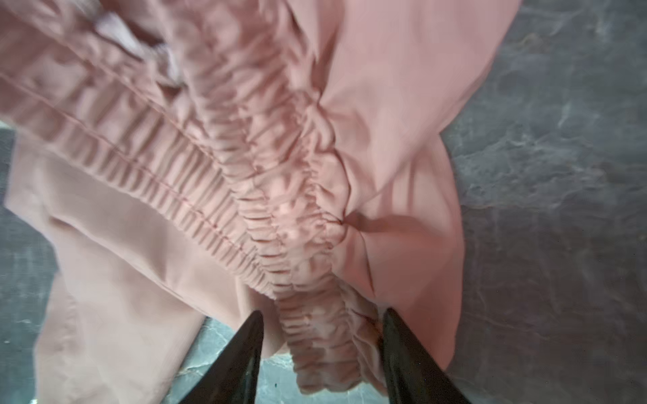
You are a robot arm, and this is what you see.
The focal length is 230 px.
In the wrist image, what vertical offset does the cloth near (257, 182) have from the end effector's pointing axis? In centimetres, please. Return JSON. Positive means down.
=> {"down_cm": -5.6}
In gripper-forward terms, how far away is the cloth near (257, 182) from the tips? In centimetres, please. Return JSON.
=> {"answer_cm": 1.1}
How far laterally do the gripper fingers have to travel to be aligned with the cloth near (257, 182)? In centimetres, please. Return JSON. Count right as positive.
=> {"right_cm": -2.1}
